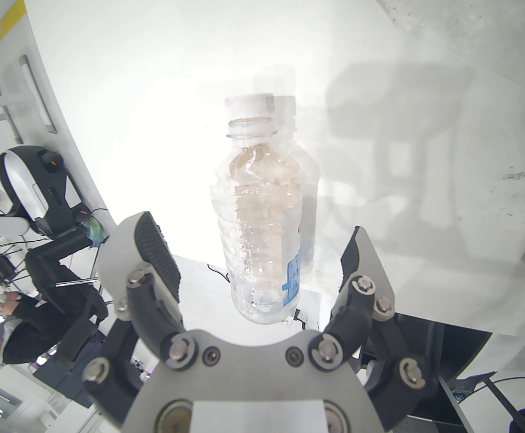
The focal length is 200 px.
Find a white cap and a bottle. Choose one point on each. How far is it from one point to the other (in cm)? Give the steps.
White cap: at (248, 105), depth ≈ 14.3 cm
Bottle: at (256, 191), depth ≈ 17.6 cm
Offset across the image ≈ 5.9 cm
Depth offset = 17.6 - 14.3 = 3.3 cm
Total distance = √(offset across the image² + depth offset²) = √(5.9² + 3.3²) = 6.8 cm
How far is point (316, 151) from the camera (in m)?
0.14
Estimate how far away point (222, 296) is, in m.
1.47
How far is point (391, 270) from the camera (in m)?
0.17
